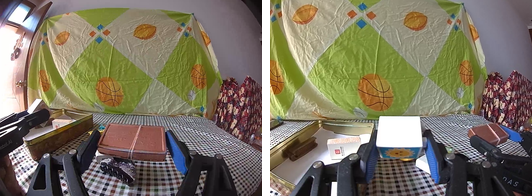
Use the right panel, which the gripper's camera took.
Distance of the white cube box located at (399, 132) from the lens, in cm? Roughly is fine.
10 cm

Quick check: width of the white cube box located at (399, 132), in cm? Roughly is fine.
4 cm

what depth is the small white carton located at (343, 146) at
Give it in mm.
233 mm

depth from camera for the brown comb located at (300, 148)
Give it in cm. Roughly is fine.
20 cm

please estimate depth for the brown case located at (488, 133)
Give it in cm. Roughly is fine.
16 cm

